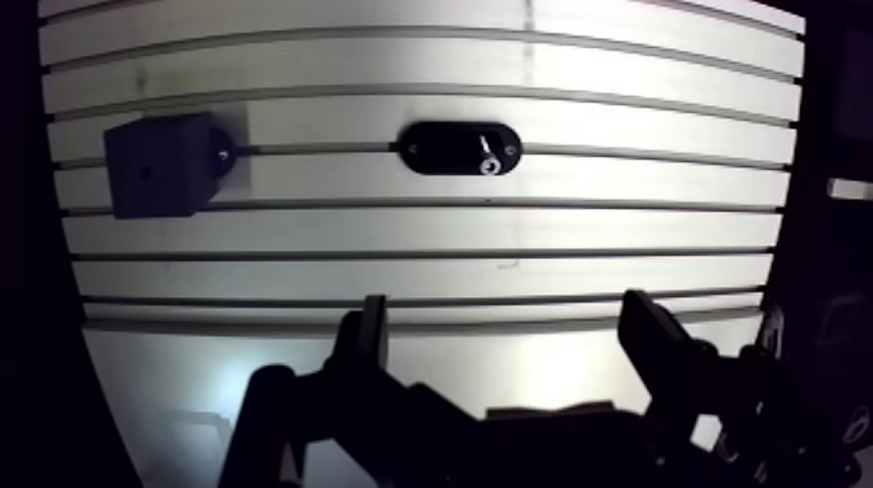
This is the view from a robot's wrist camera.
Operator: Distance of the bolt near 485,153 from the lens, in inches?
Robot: Roughly 16.2 inches.
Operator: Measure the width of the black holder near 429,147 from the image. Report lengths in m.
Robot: Roughly 0.045 metres.
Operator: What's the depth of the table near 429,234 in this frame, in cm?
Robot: Roughly 45.3 centimetres.
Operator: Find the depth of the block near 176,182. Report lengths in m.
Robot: Roughly 0.352 metres.
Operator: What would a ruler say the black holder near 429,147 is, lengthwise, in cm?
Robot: Roughly 11.0 centimetres.
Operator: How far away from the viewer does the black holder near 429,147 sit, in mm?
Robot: Roughly 413 millimetres.
